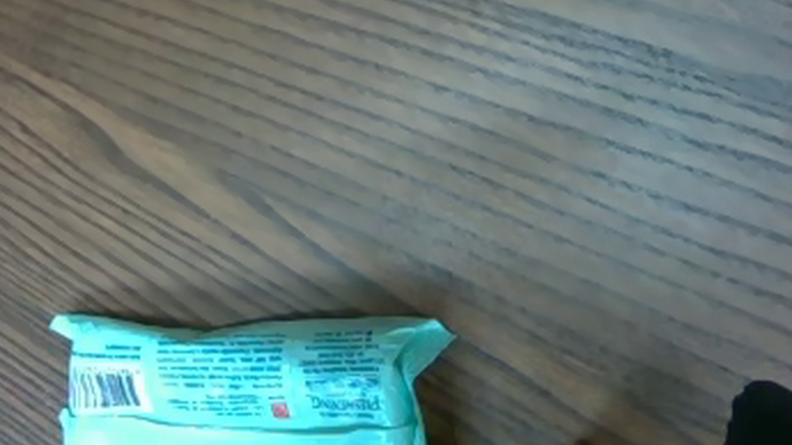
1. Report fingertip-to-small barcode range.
approximately 16.1 centimetres
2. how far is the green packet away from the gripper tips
approximately 13.0 centimetres
